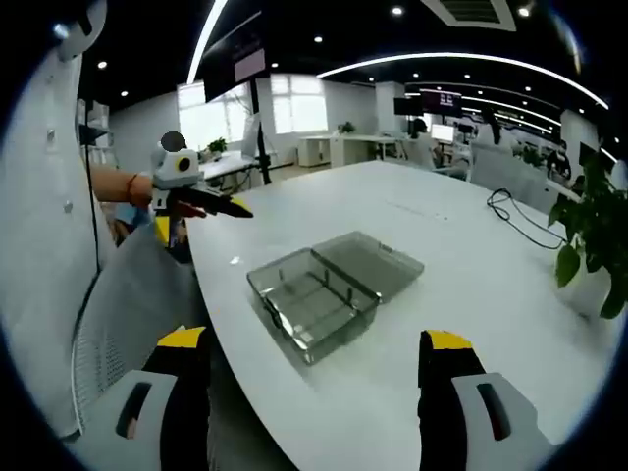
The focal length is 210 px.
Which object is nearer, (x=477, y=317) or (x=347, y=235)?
(x=477, y=317)

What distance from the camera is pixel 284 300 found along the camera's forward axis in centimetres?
31.0

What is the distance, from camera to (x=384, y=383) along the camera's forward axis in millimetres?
182

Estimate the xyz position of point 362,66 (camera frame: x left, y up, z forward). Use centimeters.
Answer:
(-123.7, 448.0, 385.5)

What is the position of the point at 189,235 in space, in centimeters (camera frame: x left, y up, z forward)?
(37.1, 1.1, 53.8)

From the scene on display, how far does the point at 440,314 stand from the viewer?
0.819 feet

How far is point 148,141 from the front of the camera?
10.436 ft

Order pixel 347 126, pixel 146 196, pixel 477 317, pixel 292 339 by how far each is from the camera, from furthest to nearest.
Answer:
pixel 347 126, pixel 146 196, pixel 477 317, pixel 292 339

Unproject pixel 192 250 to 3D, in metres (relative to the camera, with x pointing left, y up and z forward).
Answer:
(0.310, -0.028, 0.463)

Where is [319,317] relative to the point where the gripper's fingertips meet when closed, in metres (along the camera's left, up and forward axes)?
(-0.003, -0.048, 0.152)

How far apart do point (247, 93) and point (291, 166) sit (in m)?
2.269

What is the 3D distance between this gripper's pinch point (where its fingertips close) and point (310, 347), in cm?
8.0

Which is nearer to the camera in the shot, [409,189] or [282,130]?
[409,189]

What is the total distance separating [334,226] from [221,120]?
4.934 m

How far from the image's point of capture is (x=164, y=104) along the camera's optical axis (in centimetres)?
305.0

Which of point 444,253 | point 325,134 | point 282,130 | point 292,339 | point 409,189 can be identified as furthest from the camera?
point 325,134

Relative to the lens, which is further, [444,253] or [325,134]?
[325,134]

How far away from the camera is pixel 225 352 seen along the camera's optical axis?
227 millimetres

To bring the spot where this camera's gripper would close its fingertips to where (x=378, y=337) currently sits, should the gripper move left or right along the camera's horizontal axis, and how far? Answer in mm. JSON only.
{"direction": "right", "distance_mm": 78}

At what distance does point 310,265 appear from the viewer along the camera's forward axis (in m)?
0.357

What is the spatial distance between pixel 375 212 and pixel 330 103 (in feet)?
19.120

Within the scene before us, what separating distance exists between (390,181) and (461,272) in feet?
2.016

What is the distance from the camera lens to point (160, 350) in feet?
0.222

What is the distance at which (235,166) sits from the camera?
34.98 inches

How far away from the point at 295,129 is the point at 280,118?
0.528 meters

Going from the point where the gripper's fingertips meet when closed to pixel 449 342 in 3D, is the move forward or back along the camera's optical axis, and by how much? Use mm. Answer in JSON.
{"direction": "back", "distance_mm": 48}

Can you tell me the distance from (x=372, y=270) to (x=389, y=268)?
30 millimetres
